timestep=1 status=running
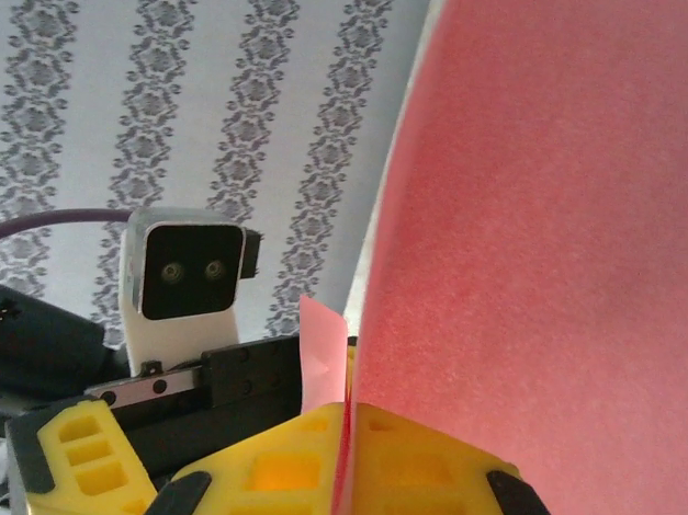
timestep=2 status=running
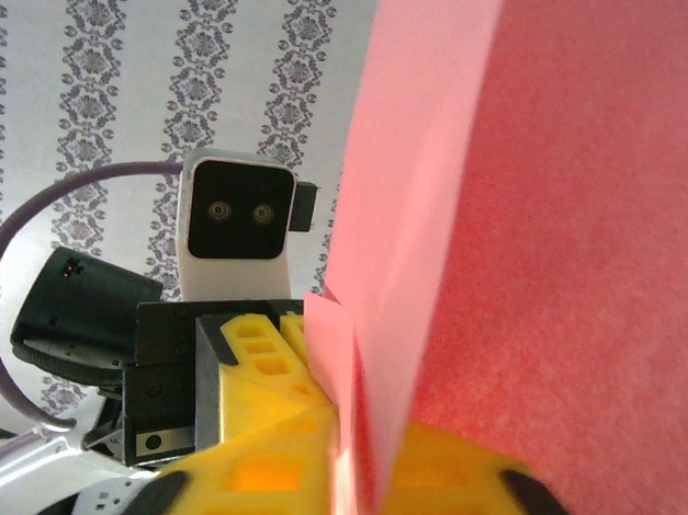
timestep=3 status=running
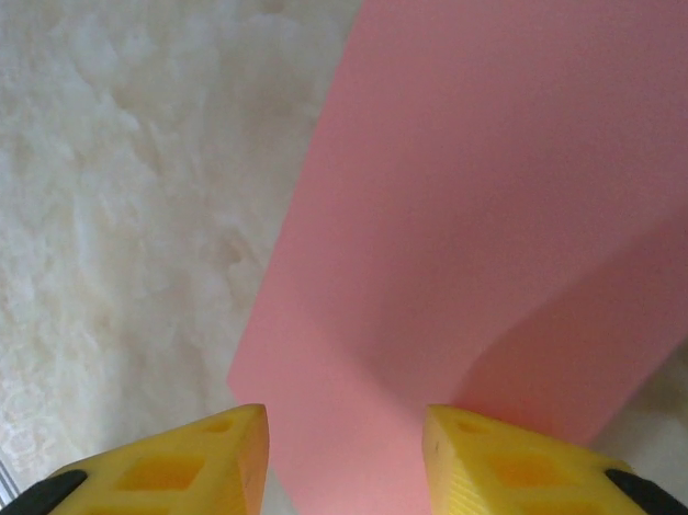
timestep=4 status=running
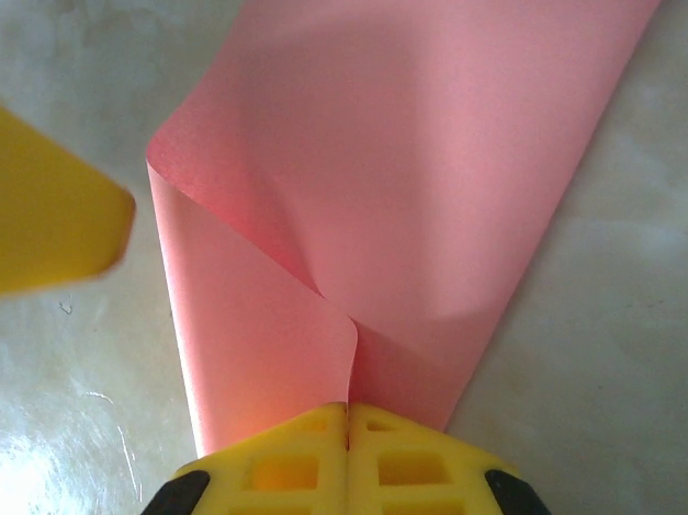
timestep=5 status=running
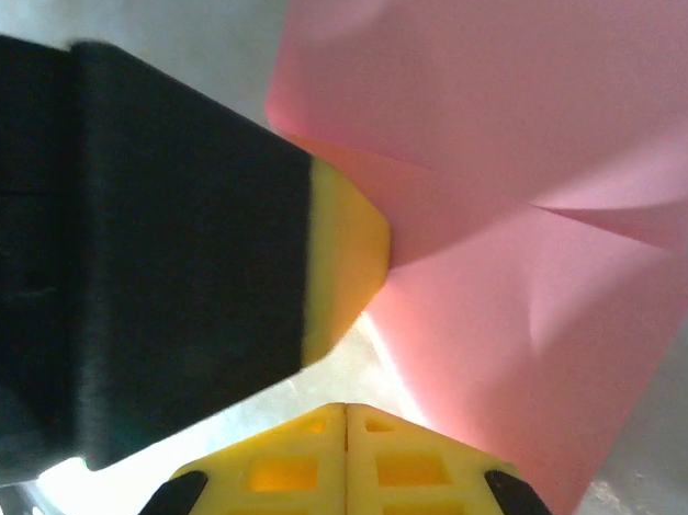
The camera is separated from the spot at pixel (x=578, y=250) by 0.085 meters.
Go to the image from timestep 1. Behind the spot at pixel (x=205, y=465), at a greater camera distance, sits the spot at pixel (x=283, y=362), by 0.145 meters.
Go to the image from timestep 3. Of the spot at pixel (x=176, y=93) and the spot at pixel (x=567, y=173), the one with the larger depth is the spot at pixel (x=176, y=93).
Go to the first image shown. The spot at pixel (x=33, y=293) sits 0.566 meters from the camera.
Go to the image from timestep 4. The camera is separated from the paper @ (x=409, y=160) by 0.094 meters.
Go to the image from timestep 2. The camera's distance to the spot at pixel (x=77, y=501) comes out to 0.398 meters.
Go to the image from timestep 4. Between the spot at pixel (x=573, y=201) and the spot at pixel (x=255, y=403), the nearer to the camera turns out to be the spot at pixel (x=573, y=201).
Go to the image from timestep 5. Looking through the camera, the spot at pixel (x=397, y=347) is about 0.109 meters away.
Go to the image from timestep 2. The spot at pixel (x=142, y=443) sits 0.170 meters from the camera.
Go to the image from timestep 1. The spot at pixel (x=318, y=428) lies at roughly 0.079 meters from the camera.
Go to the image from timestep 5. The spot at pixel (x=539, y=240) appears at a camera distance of 0.088 meters.
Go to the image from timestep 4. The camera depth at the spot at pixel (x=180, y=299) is 0.120 meters.
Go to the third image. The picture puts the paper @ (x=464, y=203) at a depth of 0.101 meters.
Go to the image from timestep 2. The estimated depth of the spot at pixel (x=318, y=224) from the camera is 0.703 meters.
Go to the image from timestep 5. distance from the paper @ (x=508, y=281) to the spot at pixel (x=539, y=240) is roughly 0.011 meters
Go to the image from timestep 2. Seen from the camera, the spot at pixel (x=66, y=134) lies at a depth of 0.587 meters.
